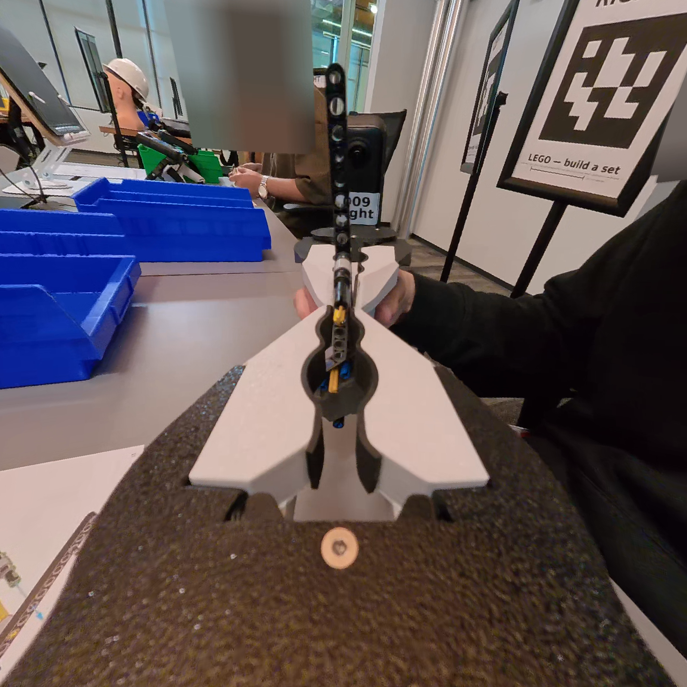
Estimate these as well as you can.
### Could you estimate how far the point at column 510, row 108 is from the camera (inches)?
approximately 99.1 inches

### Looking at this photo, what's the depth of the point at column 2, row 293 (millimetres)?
approximately 213 millimetres

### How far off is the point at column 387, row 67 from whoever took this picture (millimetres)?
approximately 3167 millimetres

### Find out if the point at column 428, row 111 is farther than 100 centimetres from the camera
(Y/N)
Y

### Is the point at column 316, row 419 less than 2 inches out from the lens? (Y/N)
N

